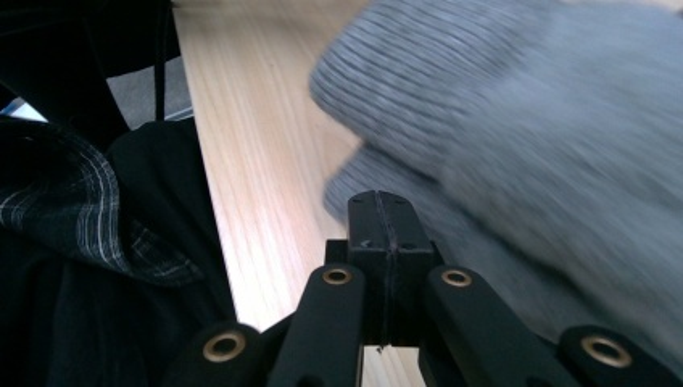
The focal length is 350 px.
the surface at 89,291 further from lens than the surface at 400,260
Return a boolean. True
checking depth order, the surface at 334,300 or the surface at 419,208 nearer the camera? surface at 334,300
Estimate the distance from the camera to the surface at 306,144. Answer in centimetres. 18.6
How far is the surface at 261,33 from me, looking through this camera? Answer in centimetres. 24.9
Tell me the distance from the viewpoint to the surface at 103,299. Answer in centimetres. 21.7
